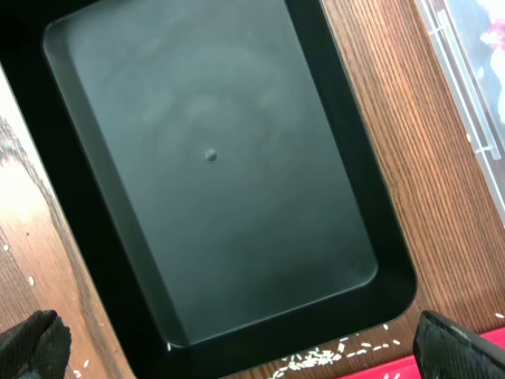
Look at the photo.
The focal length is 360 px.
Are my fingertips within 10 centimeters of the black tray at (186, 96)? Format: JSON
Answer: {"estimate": false}
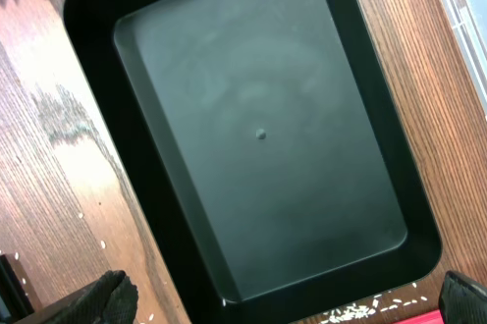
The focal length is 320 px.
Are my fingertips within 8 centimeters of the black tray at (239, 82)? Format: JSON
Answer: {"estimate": false}
